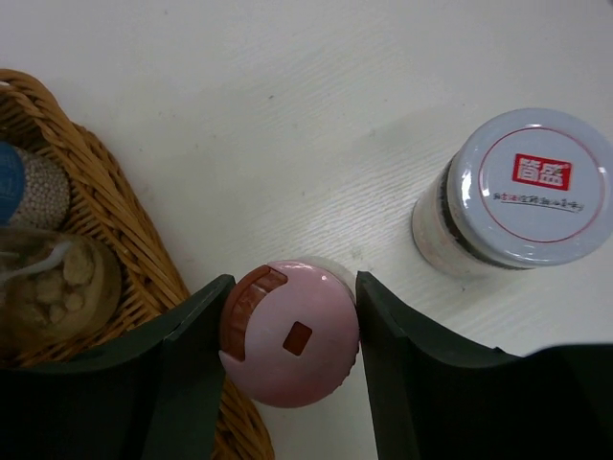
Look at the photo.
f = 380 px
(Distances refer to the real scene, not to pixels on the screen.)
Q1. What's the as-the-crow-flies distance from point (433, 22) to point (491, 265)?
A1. I get 187 mm.

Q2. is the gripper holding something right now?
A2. Yes, it is.

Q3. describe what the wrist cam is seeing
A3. A black two-finger gripper holds a round pink-topped item over a white surface, with a lidded jar to the right and a wicker basket of packaged items on the left.

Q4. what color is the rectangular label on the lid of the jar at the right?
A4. Red with white markings

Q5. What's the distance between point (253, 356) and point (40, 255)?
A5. About 133 mm, straight-line.

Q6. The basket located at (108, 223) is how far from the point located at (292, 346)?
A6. They're about 129 mm apart.

